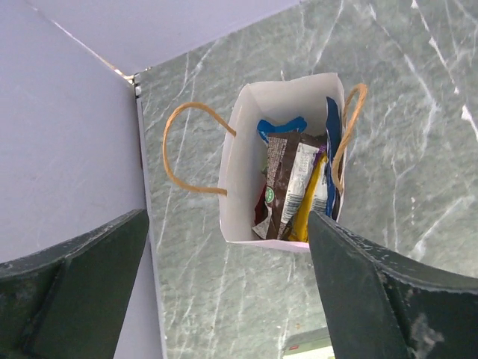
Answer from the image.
For the yellow packet at (314, 200), what's the left/right correction for the gripper? Answer: right 76 mm
How much more must the gripper move forward for its fingers to be level with the bright blue crinkled packet at (297, 125)? Answer: 180 mm
The bright blue crinkled packet at (297, 125) sideways from the fingers: how far? Answer: right 63 mm
Report the distance the yellow packet at (314, 200) lies ahead of the fingertips along the gripper's heading. Answer: 99 mm
